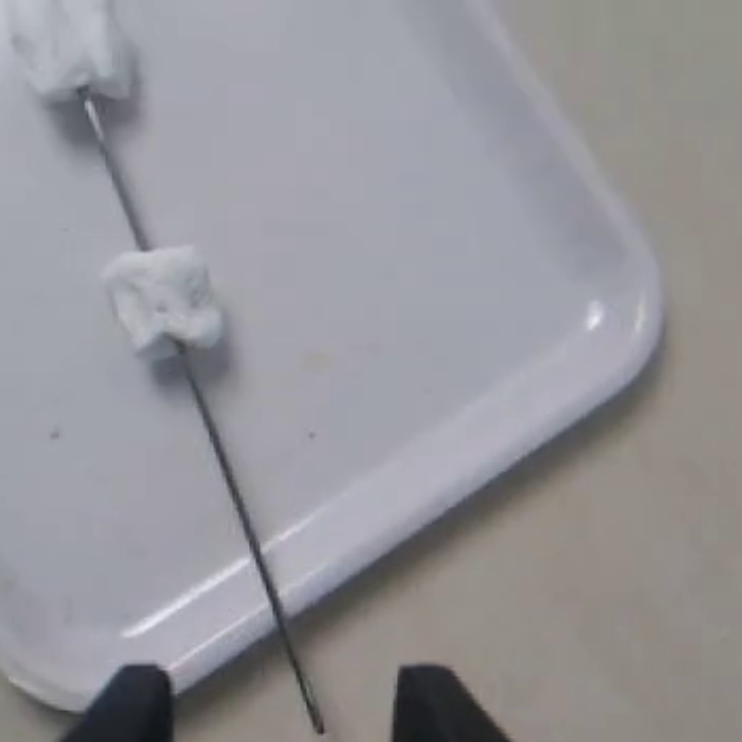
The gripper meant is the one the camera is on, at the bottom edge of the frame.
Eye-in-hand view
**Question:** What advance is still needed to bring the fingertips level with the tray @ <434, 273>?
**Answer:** 6.7 inches

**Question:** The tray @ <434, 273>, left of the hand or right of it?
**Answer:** right

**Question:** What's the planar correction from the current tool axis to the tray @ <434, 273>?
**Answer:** right by 1.6 inches, up by 0.9 inches

